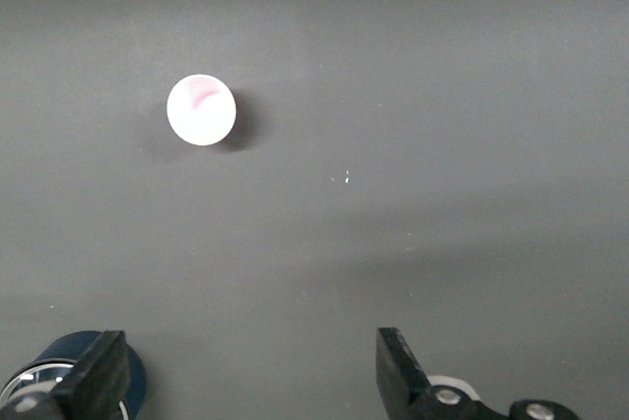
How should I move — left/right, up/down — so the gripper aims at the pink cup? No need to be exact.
Translate 85 millimetres left and 134 millimetres up.
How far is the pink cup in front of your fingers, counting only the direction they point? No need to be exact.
Looks like 359 millimetres.
